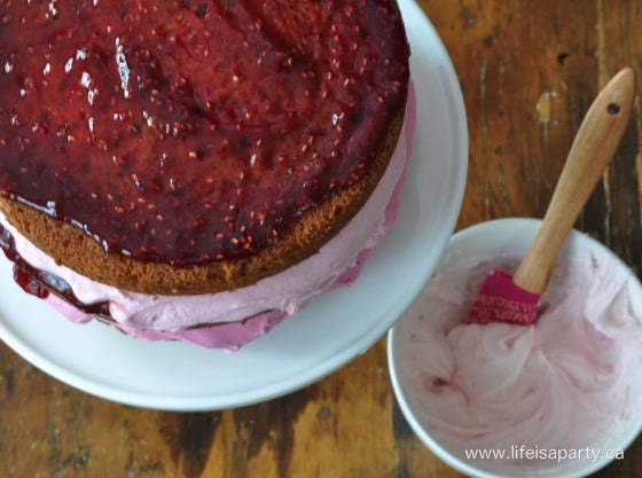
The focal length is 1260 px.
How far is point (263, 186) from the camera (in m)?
0.693
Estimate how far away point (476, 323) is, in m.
0.888
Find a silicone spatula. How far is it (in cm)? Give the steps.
Position in the image: (560, 210)
Edge pixels: (498, 320), (633, 72)
Apparent span = √((633 − 498)² + (320 − 72)²) = 282 px
Actual span ≈ 18.9 cm
Distance = focal length × actual span ÷ apparent span = 1260 × 18.9 ÷ 282 = 84.4 cm
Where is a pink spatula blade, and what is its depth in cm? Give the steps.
Position in the image: (503, 302)
Edge pixels: (476, 298), (537, 306)
Apparent span = √((537 − 476)² + (306 − 298)²) = 62 px
Actual span ≈ 4.3 cm
Distance = focal length × actual span ÷ apparent span = 1260 × 4.3 ÷ 62 = 87.4 cm
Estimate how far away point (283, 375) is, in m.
0.762
